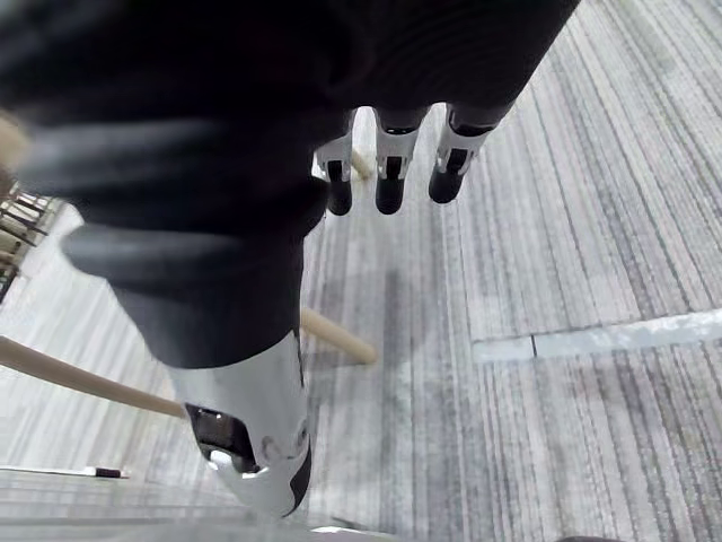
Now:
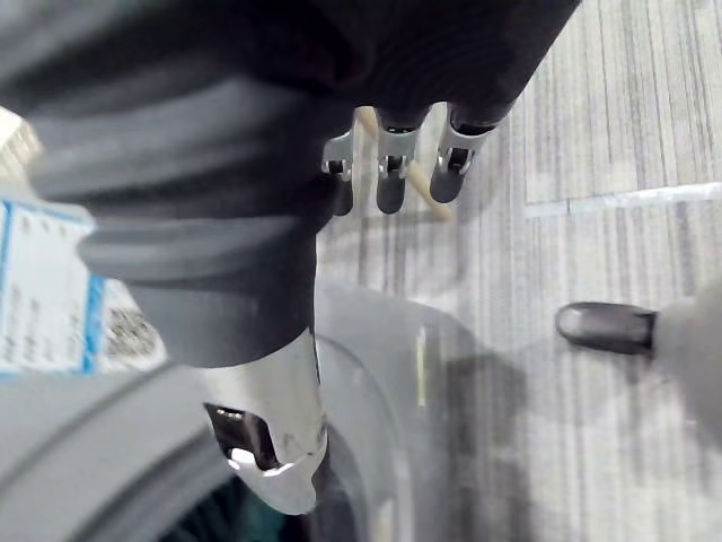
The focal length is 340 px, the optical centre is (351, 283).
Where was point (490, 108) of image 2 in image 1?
on the gripper
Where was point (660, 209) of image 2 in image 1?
[692, 351]
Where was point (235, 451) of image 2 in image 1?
on the gripper
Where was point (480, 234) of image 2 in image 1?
[411, 387]
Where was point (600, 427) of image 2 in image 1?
out of view
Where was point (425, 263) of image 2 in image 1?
[341, 430]
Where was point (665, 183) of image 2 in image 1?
[687, 306]
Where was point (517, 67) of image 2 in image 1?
on the gripper
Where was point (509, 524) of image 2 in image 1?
out of view
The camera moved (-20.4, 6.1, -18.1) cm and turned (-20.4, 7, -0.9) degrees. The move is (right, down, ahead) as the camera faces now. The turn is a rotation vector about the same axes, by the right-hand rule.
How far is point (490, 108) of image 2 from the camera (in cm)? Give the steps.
In image 1: it moves with the camera, so can't triangulate
Estimated depth ≈ 8.7 cm
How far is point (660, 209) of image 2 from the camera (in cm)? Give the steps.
In image 1: (692, 351)
Lens distortion: small
Corrected for the turn = (692, 351) rotated by (20.4, -7, 0.9) degrees = (615, 232)
Disparity in x = 615 - 660 = -45 px
Pixels from centre = 615 - 351 = 264 px
Depth = (focal length × move right - pixels from centre × move ahead) / disparity = (340 × (-20.4) - 264 × (-18.1)) / (-45) = (-6936 - (-4778.4)) / (-45) = -2157.6 / (-45) = 47.9 cm
